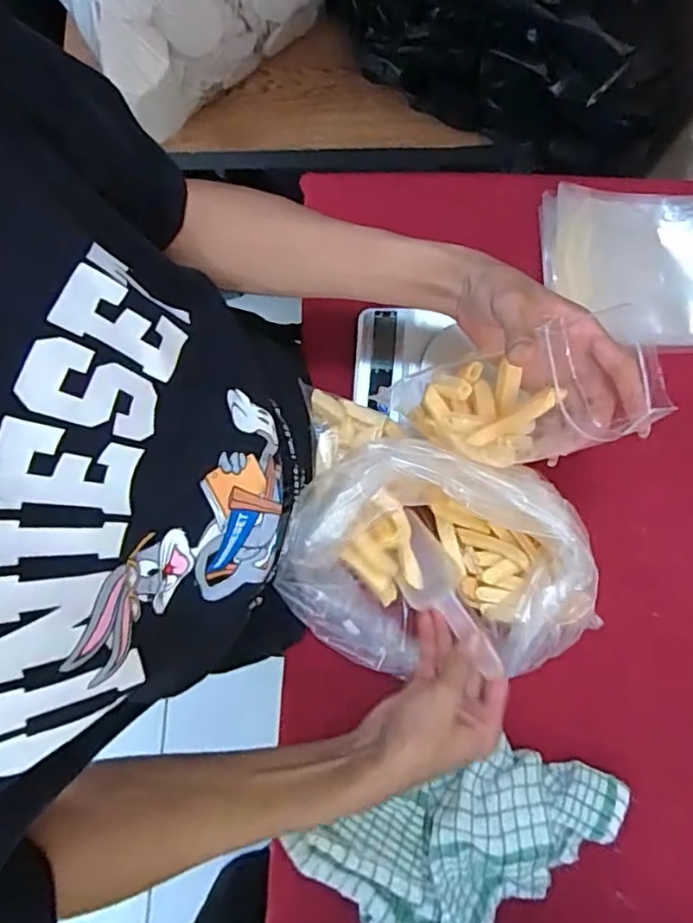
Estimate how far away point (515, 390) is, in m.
0.44
